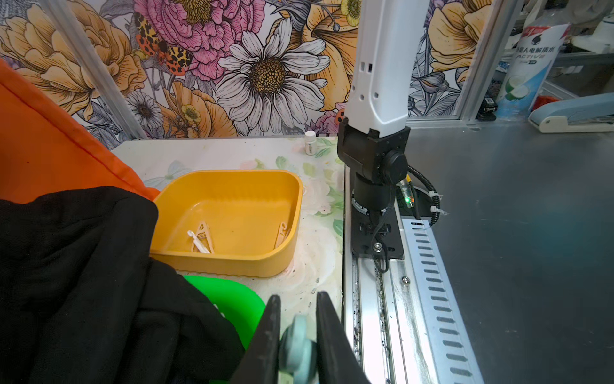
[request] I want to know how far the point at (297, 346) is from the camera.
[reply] 7.1 cm, roughly.
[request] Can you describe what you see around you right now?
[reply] I see a work area with a bin holding a few small items, next to some dark fabric and a white robot arm mounted by a metal rail. Behind them is a backdrop printed with large flowers, and a dark grey surface lies to the right. My gripper's dark fingers reach in from the bottom of the view.
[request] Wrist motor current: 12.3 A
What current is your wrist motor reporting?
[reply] My wrist motor is reporting 12.3 A.
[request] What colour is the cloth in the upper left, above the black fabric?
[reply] The cloth is orange.
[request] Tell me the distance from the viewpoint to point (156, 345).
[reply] About 16.9 cm.
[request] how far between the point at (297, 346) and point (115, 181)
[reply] Around 38.3 cm.
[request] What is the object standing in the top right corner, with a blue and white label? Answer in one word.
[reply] Bottle
